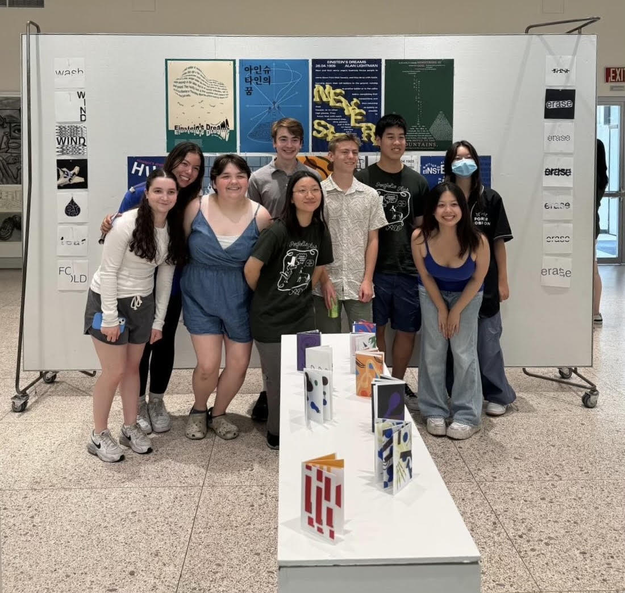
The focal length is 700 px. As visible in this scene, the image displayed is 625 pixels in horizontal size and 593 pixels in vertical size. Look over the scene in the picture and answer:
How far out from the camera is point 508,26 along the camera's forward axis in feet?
30.6

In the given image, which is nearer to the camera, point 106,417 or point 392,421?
point 392,421

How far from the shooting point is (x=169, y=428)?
12.7 ft

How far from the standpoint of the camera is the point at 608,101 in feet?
33.0

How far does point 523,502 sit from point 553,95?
8.51 feet

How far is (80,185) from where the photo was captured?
432 cm

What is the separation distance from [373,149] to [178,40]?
1351 millimetres

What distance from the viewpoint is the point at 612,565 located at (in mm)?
2422

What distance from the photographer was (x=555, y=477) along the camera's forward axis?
3170 mm

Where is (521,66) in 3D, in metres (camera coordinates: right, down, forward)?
(1.28, -1.41, 4.30)

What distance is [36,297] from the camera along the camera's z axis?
4410 mm

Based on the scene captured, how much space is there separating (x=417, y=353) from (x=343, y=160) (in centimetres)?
143

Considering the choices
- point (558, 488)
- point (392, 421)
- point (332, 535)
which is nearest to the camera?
point (332, 535)

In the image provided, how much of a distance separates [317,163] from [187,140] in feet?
2.67

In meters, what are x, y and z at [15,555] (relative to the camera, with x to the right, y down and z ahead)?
(-1.07, 0.93, 2.53)

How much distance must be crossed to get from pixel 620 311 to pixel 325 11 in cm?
535

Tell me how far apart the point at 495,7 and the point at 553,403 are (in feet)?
22.2

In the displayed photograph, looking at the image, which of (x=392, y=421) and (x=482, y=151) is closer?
(x=392, y=421)

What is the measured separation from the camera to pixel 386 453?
5.49 feet

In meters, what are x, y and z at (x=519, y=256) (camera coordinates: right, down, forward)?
(1.31, -0.25, 4.43)

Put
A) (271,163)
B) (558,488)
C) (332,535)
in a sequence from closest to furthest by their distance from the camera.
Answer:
(332,535) < (558,488) < (271,163)

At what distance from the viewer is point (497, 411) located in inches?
159

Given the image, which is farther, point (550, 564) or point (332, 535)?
point (550, 564)
